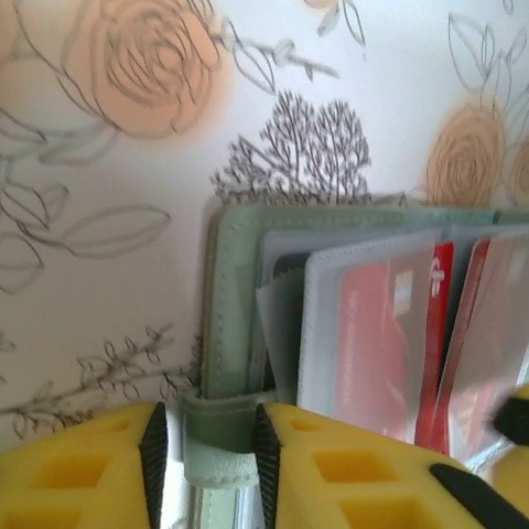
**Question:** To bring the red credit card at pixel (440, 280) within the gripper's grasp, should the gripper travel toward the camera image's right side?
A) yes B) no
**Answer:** A

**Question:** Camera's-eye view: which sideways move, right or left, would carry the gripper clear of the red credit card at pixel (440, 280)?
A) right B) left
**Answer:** B

